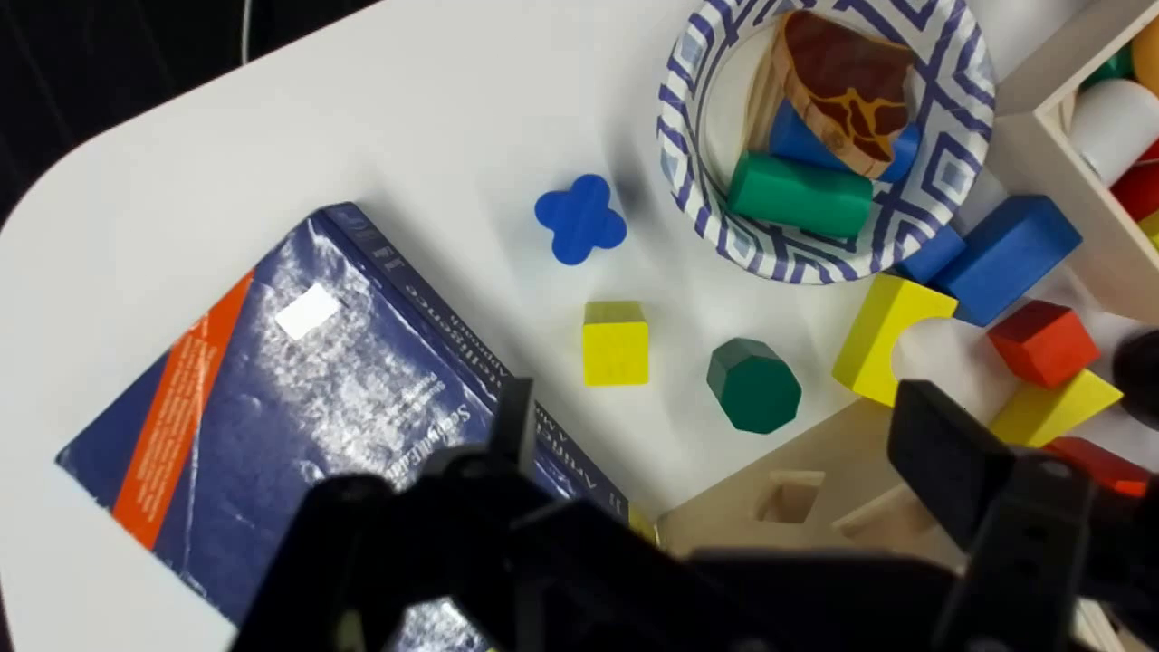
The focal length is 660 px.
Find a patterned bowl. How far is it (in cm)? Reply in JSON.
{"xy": [786, 254], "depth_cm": 31.9}
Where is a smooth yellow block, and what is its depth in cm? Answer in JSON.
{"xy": [613, 318], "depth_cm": 31.5}
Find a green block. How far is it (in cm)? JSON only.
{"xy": [790, 193], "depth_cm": 30.9}
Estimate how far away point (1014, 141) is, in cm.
30.5
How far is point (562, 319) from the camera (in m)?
0.36
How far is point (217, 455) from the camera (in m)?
0.32
